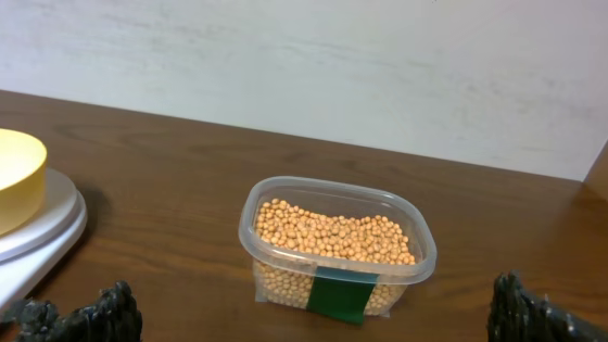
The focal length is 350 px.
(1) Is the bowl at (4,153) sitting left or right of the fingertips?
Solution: left
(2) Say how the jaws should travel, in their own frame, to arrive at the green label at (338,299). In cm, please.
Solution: right 2.4, down 12.0, forward 14.7
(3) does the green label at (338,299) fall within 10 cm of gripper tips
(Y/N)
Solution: N
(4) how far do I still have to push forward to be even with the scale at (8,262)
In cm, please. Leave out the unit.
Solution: 14.5
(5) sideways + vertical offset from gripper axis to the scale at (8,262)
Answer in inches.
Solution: left 9.0, down 3.4
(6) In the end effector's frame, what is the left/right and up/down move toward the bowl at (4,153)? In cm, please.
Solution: left 26.7, down 2.4
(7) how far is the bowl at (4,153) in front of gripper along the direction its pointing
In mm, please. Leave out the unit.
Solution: 219
